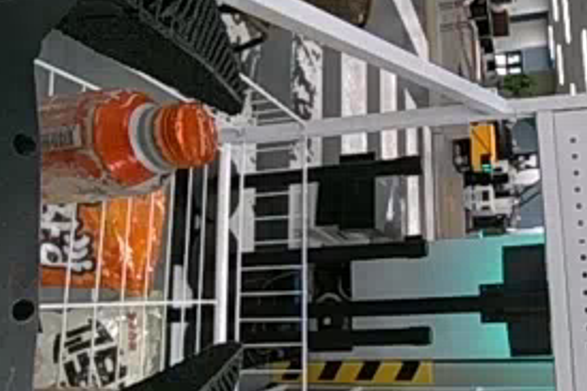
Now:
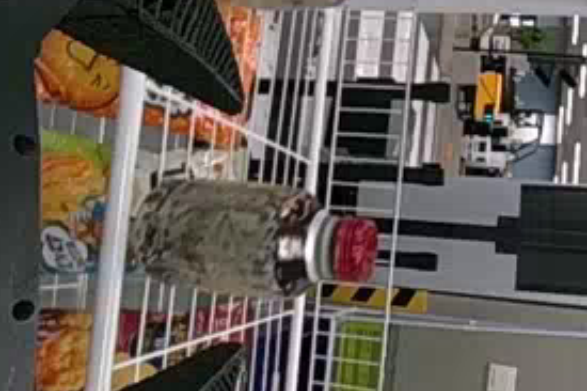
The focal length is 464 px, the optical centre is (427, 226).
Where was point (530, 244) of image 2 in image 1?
[514, 310]
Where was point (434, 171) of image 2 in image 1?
[416, 244]
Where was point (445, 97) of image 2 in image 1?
[419, 169]
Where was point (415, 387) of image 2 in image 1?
out of view
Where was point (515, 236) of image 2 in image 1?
[498, 303]
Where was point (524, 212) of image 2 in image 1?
[506, 276]
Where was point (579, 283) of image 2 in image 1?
hidden
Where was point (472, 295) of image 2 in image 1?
[478, 360]
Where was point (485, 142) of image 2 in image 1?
[488, 190]
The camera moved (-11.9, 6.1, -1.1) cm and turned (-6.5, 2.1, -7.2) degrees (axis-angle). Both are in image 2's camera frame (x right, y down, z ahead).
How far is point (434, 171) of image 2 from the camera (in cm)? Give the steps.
In image 1: (416, 244)
Lens distortion: small
Without the rotation = (416, 244) rotated by (6.5, -2.1, 7.2) degrees = (400, 189)
Parallax in x = 400 - 434 = -34 px
Pixels from centre = 400 - 427 = -27 px
Depth = (focal length · move right - pixels from centre · move ahead) / parallax = (464 · (-11.9) - (-27) · (-1.1)) / (-34) = (-5521.6 - 29.7) / (-34) = -5551.3 / (-34) = 163.3 cm
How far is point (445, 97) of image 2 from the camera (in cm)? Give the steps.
In image 1: (419, 169)
Lens distortion: small
Without the rotation = (419, 169) rotated by (6.5, -2.1, 7.2) degrees = (412, 113)
Parallax in x = 412 - 445 = -33 px
Pixels from centre = 412 - 427 = -15 px
Depth = (focal length · move right - pixels from centre · move ahead) / parallax = (464 · (-11.9) - (-15) · (-1.1)) / (-33) = (-5521.6 - 16.5) / (-33) = -5538.1 / (-33) = 167.8 cm
